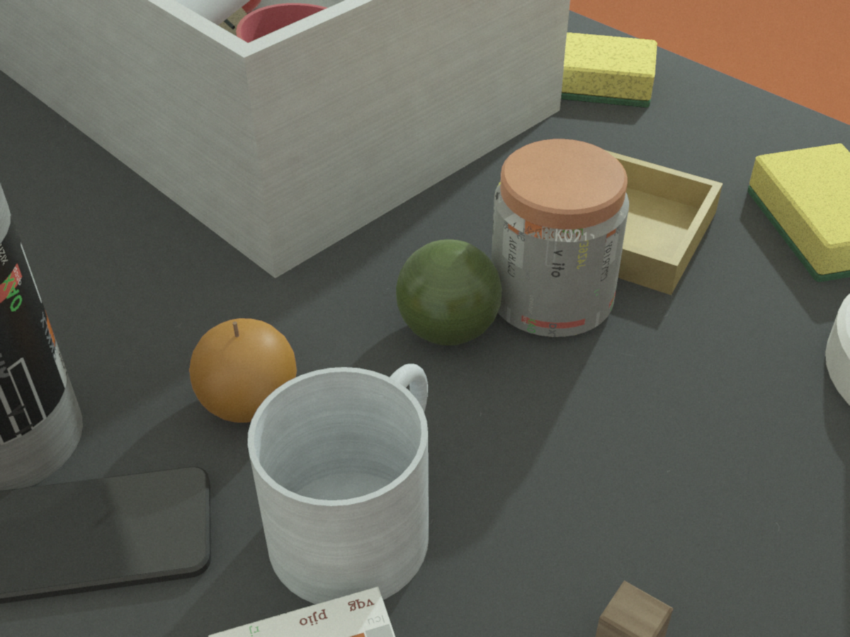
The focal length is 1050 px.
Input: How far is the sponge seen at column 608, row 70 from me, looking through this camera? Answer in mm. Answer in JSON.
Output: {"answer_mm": 859}
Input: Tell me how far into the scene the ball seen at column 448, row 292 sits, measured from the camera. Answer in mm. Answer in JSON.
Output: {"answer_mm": 628}
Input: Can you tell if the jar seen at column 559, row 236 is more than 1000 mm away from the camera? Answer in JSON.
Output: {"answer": false}
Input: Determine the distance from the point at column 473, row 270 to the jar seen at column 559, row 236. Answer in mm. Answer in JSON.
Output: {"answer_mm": 56}
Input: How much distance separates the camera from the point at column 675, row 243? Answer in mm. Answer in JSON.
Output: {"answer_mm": 743}
